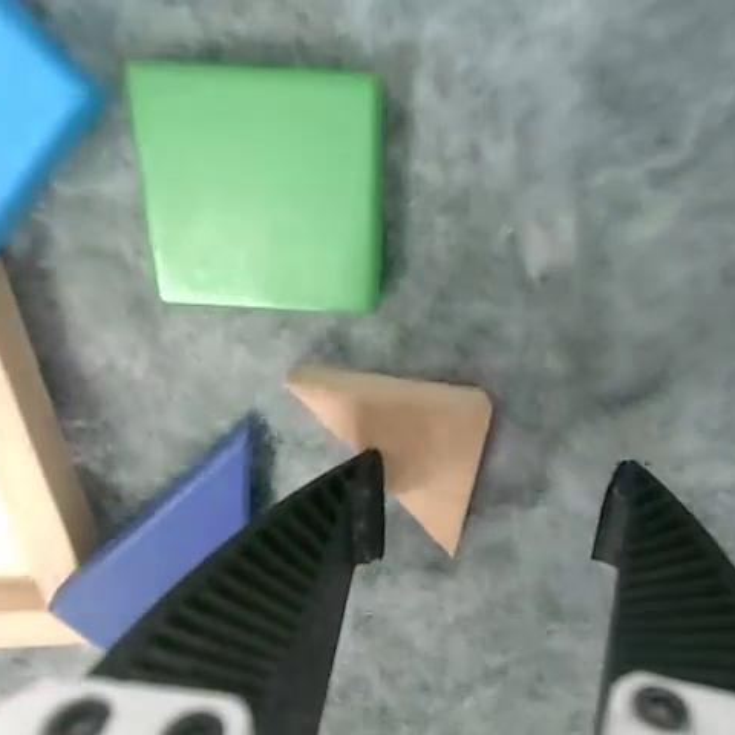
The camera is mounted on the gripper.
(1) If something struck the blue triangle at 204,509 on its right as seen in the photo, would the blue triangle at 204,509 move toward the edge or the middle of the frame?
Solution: The edge
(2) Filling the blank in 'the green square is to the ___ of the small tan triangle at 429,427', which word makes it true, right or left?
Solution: Left
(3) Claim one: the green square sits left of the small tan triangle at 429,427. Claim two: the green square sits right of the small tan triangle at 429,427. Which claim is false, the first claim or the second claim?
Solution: The second claim
